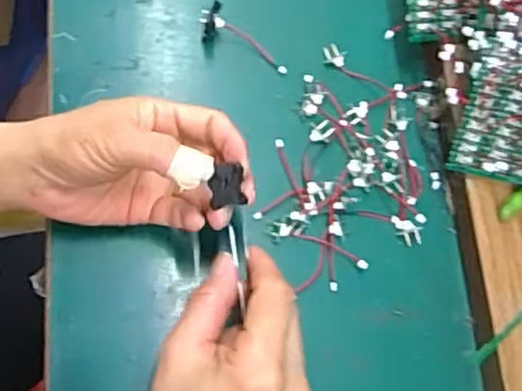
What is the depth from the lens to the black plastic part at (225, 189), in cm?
35.1
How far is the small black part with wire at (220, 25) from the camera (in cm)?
44.8
